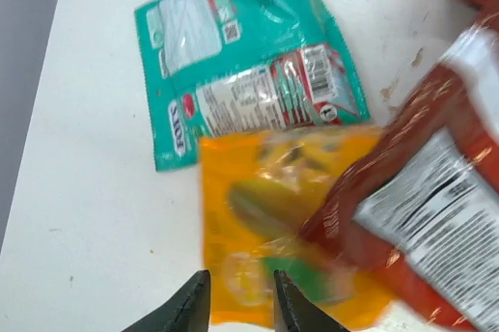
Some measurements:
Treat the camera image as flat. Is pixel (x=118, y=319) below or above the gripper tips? below
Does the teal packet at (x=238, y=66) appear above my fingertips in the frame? yes
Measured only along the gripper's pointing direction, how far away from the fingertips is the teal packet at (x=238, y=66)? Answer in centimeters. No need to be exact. 17 cm
